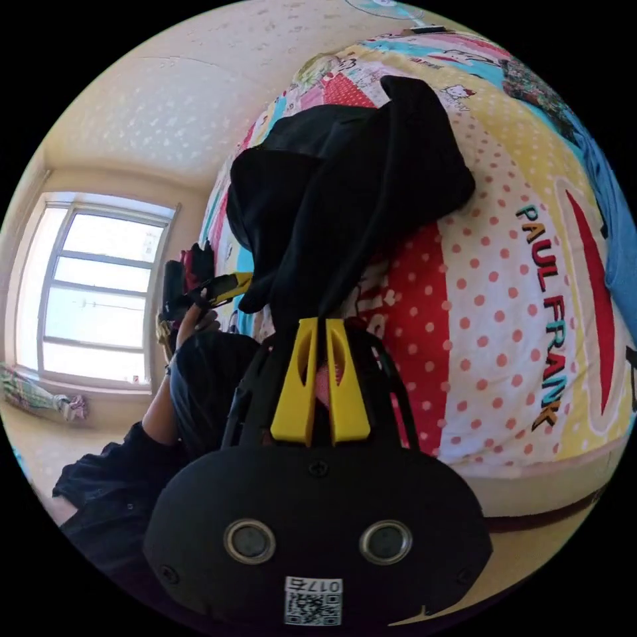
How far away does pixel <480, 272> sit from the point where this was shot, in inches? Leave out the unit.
3.9
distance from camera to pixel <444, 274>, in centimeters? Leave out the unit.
11.7
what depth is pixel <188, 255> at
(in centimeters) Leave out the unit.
56.9
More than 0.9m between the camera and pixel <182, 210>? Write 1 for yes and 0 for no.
1
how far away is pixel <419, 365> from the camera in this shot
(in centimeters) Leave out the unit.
12.6
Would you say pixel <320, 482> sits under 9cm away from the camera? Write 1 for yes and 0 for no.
1
